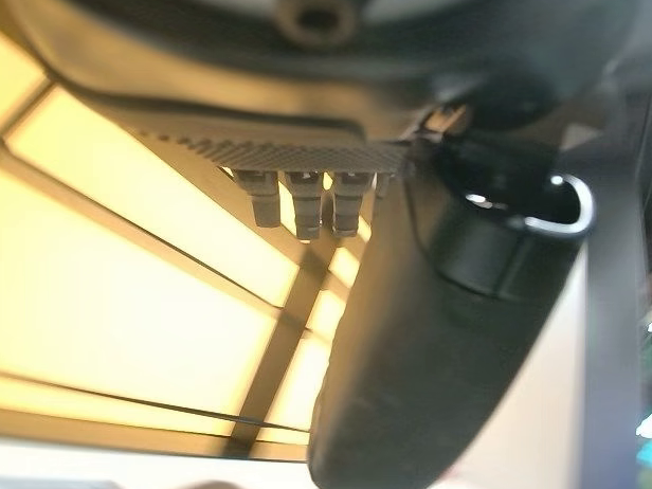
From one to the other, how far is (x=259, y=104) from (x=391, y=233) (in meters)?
0.032

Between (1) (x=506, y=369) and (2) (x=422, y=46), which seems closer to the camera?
(2) (x=422, y=46)

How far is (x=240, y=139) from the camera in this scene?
6.2 centimetres

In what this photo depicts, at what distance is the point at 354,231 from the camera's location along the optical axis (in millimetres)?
154

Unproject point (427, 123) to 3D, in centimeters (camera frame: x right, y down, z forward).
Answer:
(1.6, -1.9, 5.2)

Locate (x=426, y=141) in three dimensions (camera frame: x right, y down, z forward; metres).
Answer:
(0.017, -0.017, 0.054)

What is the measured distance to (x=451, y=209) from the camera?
0.049 meters

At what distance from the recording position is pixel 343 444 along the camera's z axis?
0.087 meters

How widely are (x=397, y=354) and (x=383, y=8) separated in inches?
2.29

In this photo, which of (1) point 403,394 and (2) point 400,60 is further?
(1) point 403,394

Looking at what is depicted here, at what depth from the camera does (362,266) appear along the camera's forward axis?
2.94 inches

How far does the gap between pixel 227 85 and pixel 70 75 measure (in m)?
0.023

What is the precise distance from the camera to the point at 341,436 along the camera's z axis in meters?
0.085

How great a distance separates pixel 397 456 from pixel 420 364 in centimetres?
3.7

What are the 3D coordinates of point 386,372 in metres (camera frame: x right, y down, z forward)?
(0.013, 0.028, 0.069)

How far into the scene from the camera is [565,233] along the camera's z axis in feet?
0.150

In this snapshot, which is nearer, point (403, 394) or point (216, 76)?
point (216, 76)

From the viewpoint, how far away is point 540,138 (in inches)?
1.93

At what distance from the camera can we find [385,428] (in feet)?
0.257

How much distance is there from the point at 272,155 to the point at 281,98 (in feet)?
0.062
